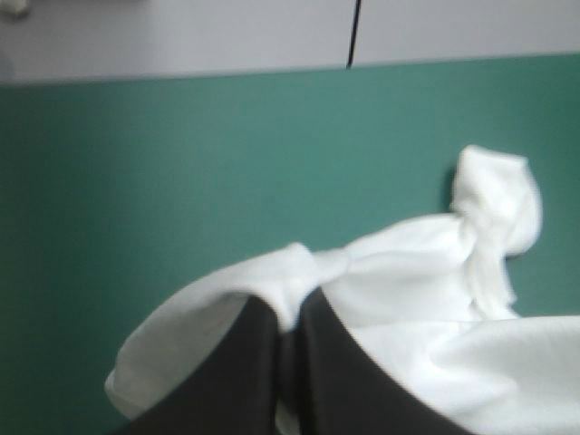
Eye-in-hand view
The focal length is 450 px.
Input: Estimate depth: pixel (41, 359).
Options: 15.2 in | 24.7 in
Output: 15.2 in
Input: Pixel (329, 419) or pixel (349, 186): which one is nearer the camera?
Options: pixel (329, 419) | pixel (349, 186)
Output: pixel (329, 419)
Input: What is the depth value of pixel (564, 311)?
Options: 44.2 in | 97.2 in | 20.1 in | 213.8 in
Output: 20.1 in
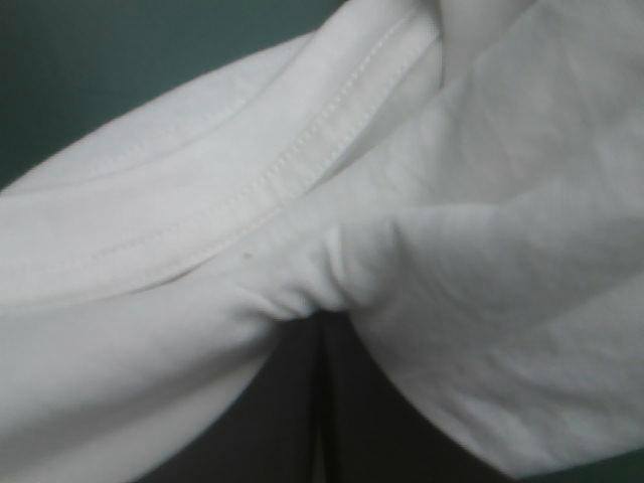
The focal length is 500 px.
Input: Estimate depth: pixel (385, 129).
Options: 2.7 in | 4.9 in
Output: 4.9 in
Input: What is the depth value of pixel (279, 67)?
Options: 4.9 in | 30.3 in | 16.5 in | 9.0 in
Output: 4.9 in
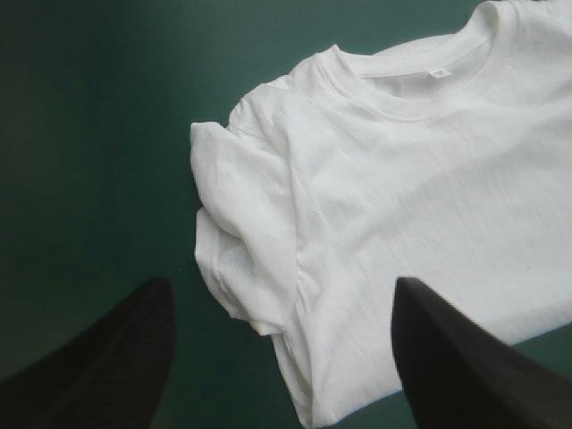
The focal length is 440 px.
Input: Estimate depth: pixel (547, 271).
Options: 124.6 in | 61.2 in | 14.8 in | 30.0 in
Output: 14.8 in
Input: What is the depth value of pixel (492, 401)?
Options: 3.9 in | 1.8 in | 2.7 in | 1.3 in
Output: 2.7 in
